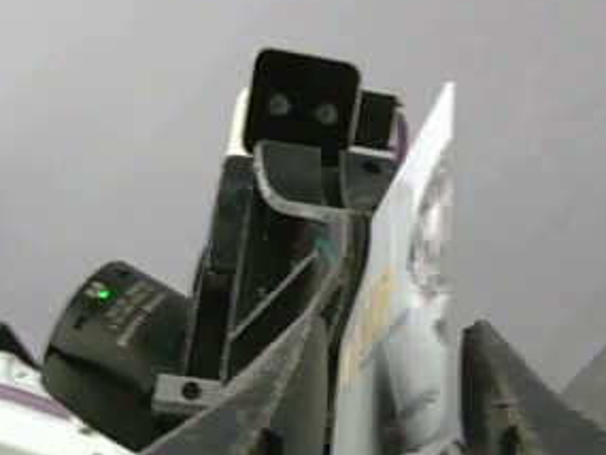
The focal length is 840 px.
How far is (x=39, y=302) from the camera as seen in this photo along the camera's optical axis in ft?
2.552

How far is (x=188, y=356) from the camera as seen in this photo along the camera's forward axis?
26.0cm

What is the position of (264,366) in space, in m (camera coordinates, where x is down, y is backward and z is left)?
(0.020, -0.123, 0.005)

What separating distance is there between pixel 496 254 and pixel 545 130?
0.120 meters

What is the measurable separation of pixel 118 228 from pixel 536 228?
37.5 centimetres

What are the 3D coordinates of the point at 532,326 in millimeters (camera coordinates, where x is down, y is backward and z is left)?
(93, -761, -215)

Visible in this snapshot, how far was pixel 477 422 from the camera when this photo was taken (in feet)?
0.409

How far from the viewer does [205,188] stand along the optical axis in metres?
0.747

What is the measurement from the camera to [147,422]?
326mm

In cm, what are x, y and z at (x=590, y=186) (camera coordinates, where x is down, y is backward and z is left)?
(-3.8, -73.2, -26.0)

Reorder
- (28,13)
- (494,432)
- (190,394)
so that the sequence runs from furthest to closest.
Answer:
1. (28,13)
2. (190,394)
3. (494,432)

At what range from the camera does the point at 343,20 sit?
71.2cm

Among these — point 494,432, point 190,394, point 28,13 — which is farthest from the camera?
point 28,13

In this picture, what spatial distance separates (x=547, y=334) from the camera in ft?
2.505

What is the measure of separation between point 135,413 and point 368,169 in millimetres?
132

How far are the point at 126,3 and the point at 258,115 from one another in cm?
44.5

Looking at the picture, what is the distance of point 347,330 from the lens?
7.28 inches

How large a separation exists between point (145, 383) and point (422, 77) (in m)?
0.469

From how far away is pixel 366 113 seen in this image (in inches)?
12.74

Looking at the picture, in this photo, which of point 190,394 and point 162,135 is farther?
point 162,135

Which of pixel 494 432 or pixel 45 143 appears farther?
pixel 45 143

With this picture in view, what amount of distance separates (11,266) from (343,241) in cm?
65.6
